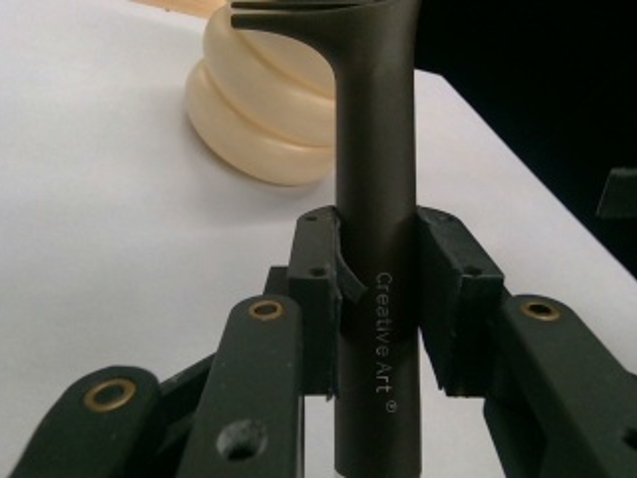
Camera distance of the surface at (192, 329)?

Around 0.175 meters.

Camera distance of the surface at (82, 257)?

Around 0.171 meters.

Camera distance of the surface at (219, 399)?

Around 0.052 meters.

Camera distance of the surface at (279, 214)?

Around 0.246 meters.

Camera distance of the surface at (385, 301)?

Around 0.088 meters.

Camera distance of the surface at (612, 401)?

Around 0.050 meters.

